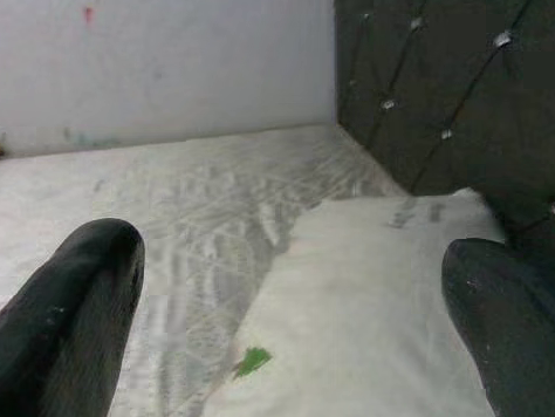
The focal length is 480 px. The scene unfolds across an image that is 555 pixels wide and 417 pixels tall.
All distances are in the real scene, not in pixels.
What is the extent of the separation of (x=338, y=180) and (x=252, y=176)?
220 mm

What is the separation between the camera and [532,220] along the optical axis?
660 millimetres

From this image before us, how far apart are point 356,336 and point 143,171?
38.08 inches

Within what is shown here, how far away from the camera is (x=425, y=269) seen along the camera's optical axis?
52.1 centimetres

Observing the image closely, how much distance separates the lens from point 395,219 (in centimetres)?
63.4

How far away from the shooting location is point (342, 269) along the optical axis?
21.10 inches

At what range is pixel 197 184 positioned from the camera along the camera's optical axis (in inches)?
46.63

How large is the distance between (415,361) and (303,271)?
7.07 inches

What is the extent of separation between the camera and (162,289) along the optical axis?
0.799 meters

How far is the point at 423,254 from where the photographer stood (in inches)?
21.55

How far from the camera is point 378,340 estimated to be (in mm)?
436

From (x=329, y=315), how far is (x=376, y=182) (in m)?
0.699

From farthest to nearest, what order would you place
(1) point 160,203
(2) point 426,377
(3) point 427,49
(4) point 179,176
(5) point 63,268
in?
1. (4) point 179,176
2. (1) point 160,203
3. (3) point 427,49
4. (2) point 426,377
5. (5) point 63,268

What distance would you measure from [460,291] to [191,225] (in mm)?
926

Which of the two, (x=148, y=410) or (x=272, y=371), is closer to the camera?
(x=272, y=371)

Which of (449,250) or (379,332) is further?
(379,332)

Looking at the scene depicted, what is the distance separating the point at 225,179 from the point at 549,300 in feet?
3.740

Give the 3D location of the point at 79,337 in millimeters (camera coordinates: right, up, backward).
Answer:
(-29, -19, -69)

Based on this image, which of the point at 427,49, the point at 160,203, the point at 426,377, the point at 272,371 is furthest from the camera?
the point at 160,203

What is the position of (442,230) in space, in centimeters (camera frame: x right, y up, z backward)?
(20.7, -2.8, -60.5)

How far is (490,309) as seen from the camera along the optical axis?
0.087 meters

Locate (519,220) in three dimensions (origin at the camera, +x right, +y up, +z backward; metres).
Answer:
(0.345, -0.018, -0.688)

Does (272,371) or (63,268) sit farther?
(272,371)
